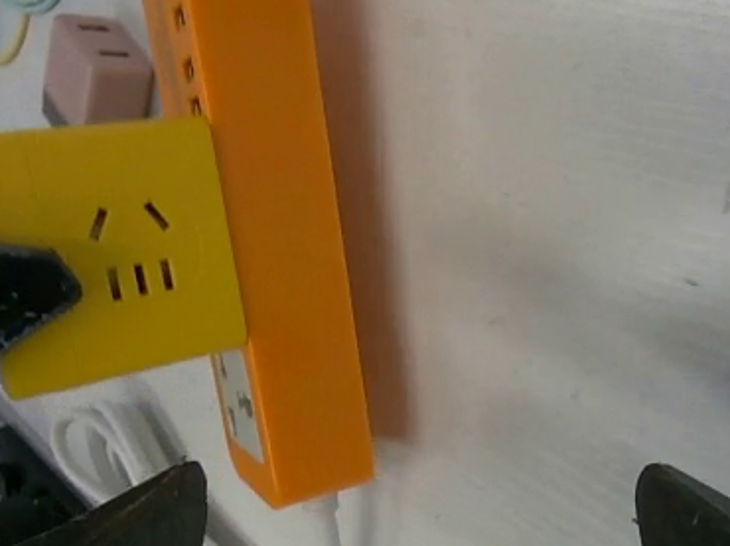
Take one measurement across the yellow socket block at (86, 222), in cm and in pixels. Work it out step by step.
Actual size ≈ 5.8 cm
Opposite edges: (67, 126), (117, 375)
Apparent size = √((117 − 67)² + (375 − 126)²) = 254 px
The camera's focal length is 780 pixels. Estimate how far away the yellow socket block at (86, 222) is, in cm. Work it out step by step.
Depth = focal length × actual size ÷ apparent size = 780 × 5.8 ÷ 254 = 17.8 cm
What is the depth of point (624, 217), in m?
0.175
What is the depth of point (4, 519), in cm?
48.1
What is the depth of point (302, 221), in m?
0.202
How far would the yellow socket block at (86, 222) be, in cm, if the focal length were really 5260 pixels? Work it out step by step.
Depth = focal length × actual size ÷ apparent size = 5260 × 5.8 ÷ 254 = 120.1 cm
